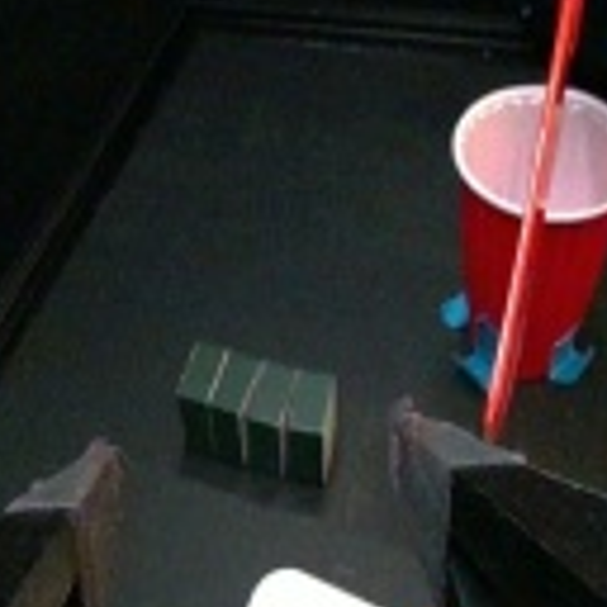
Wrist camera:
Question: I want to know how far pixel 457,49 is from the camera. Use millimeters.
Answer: 656 mm

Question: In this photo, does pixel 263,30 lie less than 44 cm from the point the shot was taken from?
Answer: nope

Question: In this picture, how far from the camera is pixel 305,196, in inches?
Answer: 22.1 in

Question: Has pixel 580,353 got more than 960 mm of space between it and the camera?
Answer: nope

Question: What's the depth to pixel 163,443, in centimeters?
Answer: 43.9 cm

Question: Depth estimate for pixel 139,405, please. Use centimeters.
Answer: 45.6 cm

